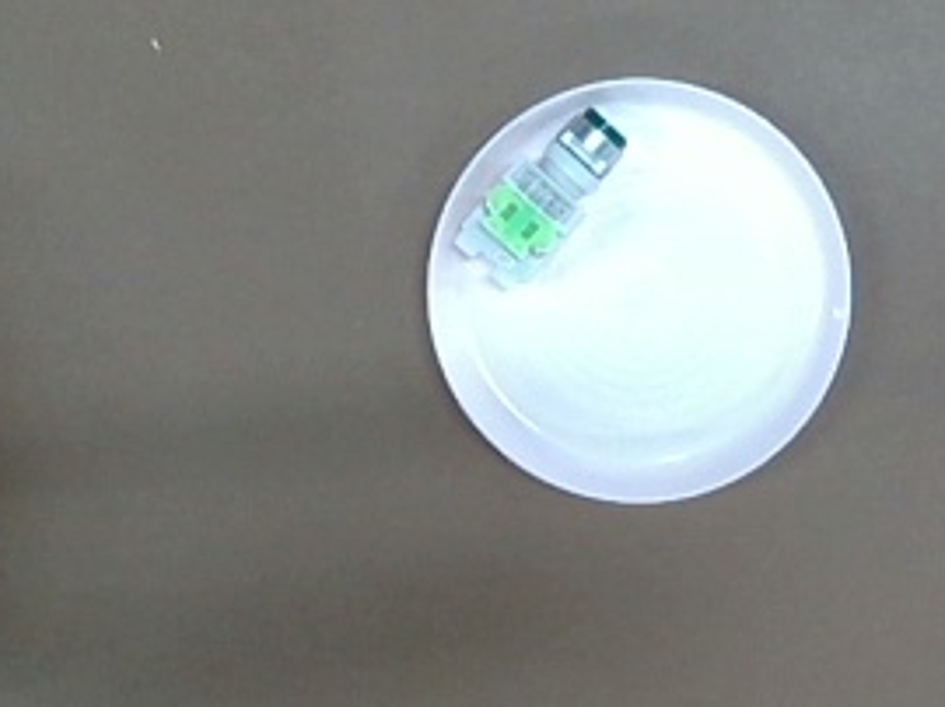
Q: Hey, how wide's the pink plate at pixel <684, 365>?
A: approx. 18.6cm
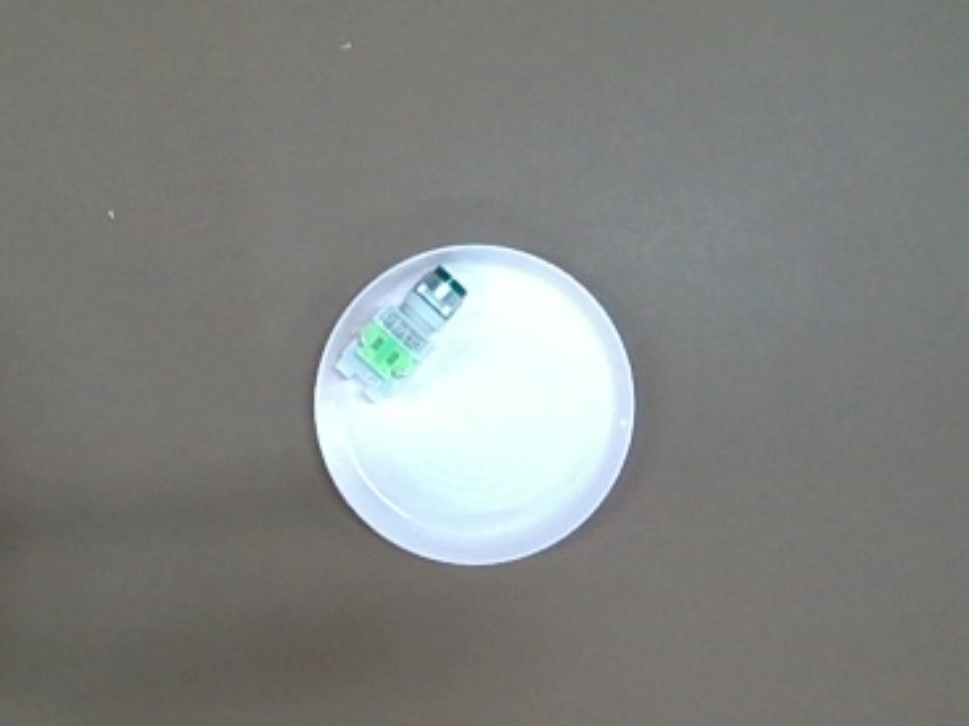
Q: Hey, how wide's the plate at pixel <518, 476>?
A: approx. 18.7cm
